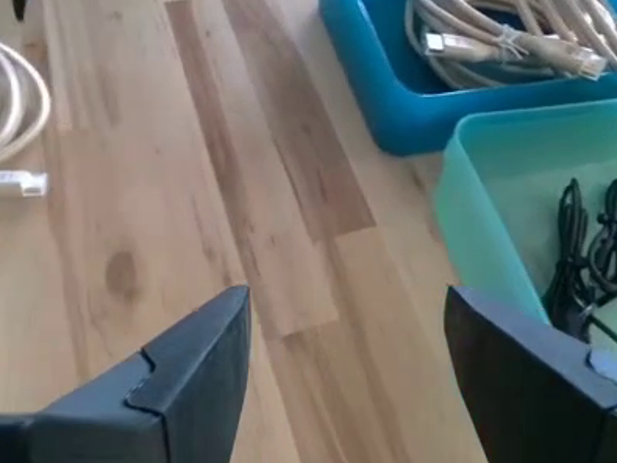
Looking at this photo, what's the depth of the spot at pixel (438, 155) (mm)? 349
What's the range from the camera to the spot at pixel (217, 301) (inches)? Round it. 4
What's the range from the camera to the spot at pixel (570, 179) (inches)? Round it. 14
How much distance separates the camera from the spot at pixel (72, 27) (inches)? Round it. 14
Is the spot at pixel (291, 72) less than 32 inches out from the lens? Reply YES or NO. YES
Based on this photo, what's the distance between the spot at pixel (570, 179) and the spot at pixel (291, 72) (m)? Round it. 0.21
